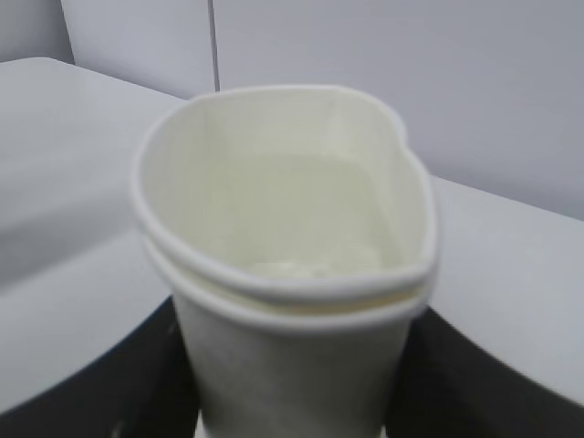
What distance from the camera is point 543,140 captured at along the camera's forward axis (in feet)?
0.983

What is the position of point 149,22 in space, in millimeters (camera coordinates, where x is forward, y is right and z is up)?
(501, -161, 200)

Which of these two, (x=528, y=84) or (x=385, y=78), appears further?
(x=385, y=78)

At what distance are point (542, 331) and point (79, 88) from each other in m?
0.555

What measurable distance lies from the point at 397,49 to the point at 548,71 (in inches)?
4.04

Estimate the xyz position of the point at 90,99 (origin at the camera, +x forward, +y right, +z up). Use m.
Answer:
(0.514, -0.232, 0.117)

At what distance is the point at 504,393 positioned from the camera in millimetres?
66

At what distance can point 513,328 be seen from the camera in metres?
0.201

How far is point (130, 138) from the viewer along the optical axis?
16.25 inches

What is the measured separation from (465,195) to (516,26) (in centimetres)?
11.0

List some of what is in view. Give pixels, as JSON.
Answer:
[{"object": "cup", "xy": [292, 318]}]

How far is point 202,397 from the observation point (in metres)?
0.096

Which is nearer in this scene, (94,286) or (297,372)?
(297,372)

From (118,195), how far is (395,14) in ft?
0.777

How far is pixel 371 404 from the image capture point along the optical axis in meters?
0.090

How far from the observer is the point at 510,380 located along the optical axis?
7.0 centimetres

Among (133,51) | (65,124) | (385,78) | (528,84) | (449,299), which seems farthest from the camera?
(133,51)

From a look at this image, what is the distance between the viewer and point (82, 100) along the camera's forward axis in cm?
51.1
